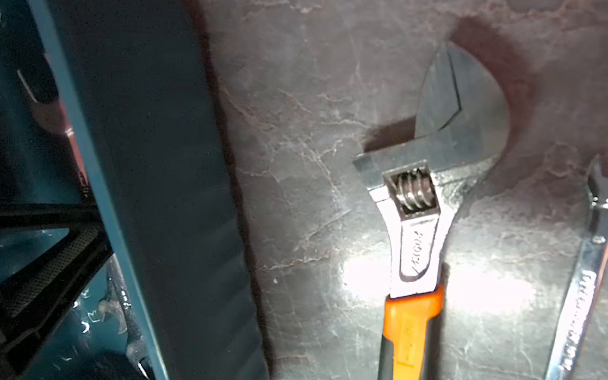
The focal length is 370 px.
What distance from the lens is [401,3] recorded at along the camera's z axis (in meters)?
0.126

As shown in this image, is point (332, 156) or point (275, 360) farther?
point (275, 360)

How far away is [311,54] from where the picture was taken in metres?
0.147

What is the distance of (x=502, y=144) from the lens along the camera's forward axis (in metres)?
0.106

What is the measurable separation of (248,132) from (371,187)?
6.5 cm

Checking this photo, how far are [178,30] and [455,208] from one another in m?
0.118

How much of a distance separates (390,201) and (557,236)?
62 millimetres

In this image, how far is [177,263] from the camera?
0.137 meters

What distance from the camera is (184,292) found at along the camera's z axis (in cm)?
13.8

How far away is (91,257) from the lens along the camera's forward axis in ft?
0.651

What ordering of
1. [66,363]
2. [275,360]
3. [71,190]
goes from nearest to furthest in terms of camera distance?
[275,360] → [71,190] → [66,363]

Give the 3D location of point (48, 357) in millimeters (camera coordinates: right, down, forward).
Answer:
(-149, 96, 253)

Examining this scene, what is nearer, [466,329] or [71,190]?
[466,329]

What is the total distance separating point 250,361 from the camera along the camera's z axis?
177 mm

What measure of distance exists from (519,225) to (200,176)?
0.123 m

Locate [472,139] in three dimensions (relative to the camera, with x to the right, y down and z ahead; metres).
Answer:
(0.055, -0.015, 0.111)

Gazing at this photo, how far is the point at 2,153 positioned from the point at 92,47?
6.36 inches

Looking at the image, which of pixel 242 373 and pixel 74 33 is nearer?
pixel 74 33

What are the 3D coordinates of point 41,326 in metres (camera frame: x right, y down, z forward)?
(-0.105, 0.054, 0.175)

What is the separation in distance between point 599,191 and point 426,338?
0.266 feet

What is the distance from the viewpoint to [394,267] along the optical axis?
0.140 metres

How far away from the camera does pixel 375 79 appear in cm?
13.7

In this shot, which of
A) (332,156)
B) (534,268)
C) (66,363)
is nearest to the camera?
(534,268)
